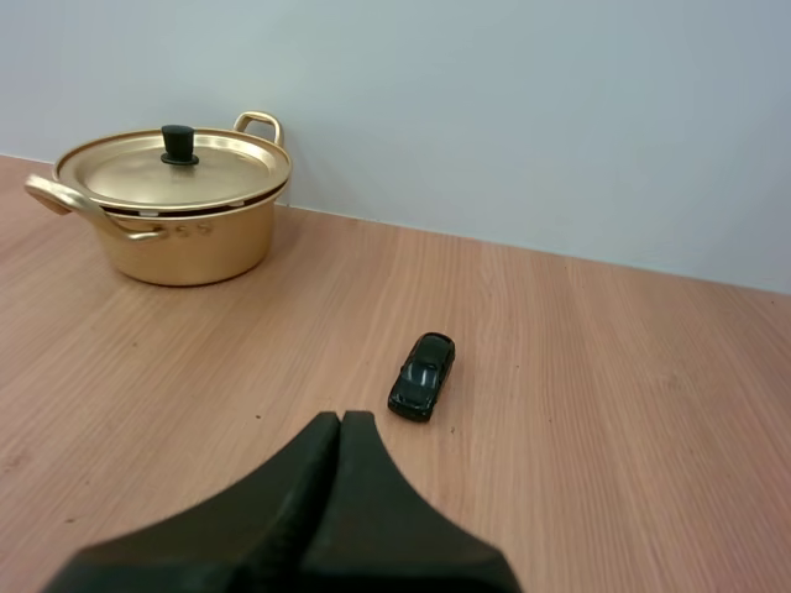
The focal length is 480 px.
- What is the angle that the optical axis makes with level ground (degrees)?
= 35
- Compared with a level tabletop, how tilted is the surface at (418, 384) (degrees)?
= 13
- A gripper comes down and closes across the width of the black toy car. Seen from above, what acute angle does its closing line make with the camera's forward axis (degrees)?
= 68
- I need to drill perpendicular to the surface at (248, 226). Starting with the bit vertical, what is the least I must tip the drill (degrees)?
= 83
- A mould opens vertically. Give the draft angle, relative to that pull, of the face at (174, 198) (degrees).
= 89
